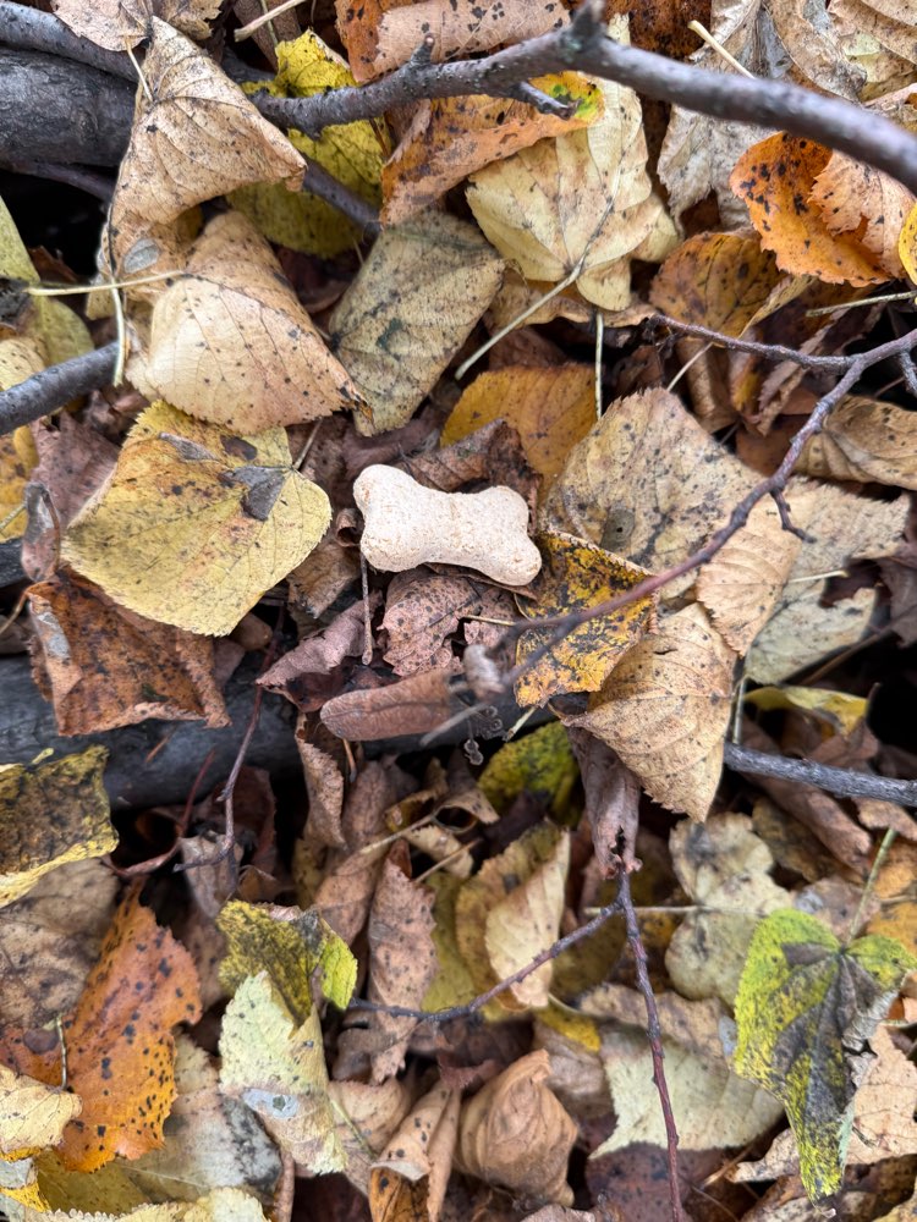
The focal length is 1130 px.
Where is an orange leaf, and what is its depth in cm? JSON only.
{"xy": [800, 213], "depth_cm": 26.3}
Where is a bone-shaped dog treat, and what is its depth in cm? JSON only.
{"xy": [444, 527], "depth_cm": 25.7}
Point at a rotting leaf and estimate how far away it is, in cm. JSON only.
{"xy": [197, 522], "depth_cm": 25.8}
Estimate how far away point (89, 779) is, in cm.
27.5
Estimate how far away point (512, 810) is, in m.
0.32
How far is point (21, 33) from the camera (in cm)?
26.4
